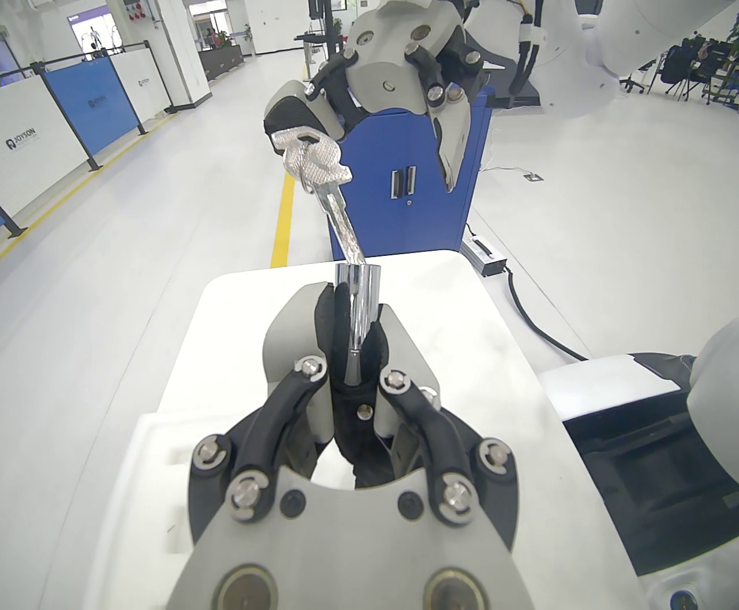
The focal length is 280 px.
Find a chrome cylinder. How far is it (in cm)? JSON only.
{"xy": [358, 282], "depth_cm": 11.1}
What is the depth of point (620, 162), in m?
2.259
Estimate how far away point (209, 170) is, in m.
2.679
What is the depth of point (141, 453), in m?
0.348
